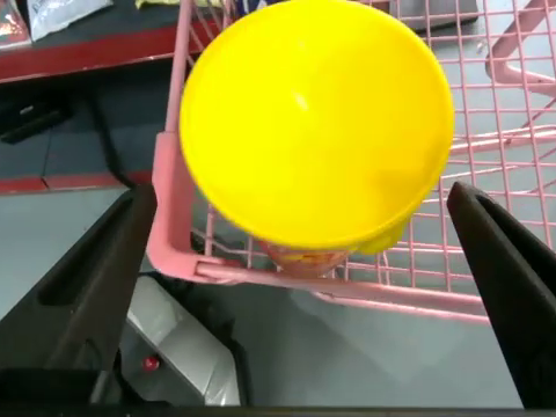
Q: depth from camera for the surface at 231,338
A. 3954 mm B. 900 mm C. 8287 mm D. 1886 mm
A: B. 900 mm
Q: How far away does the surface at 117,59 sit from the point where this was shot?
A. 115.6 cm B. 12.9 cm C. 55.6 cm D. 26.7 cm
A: C. 55.6 cm
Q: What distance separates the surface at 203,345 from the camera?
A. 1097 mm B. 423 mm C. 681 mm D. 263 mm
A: C. 681 mm
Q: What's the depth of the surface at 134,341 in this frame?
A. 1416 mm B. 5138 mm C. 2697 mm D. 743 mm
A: D. 743 mm
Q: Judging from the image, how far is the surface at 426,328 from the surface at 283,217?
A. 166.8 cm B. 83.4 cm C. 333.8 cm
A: B. 83.4 cm
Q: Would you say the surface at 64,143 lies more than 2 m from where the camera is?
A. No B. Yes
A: A. No
